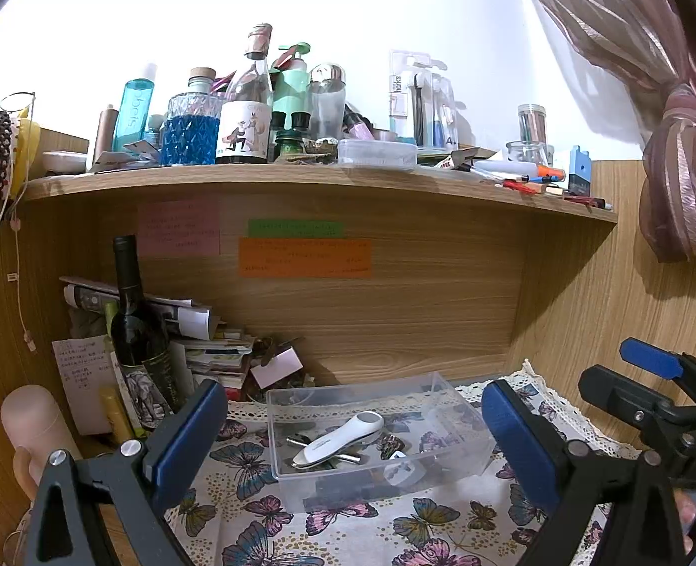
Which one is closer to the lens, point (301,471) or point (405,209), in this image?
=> point (301,471)
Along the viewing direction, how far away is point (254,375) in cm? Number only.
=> 41.5
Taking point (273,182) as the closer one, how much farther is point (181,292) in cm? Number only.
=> 20.0
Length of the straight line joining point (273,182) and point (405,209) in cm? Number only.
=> 28.5
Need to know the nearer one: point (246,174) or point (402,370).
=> point (246,174)
